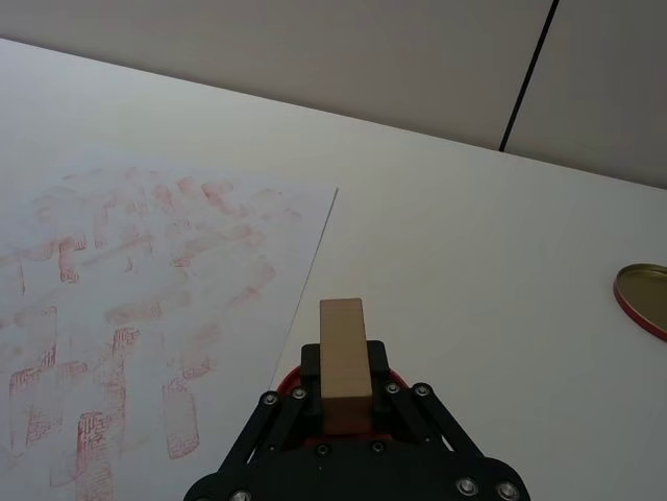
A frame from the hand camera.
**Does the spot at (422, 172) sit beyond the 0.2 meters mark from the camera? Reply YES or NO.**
YES

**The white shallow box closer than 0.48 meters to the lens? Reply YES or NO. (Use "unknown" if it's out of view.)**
unknown

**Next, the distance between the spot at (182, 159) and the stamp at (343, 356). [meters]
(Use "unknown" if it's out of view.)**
about 0.23 meters

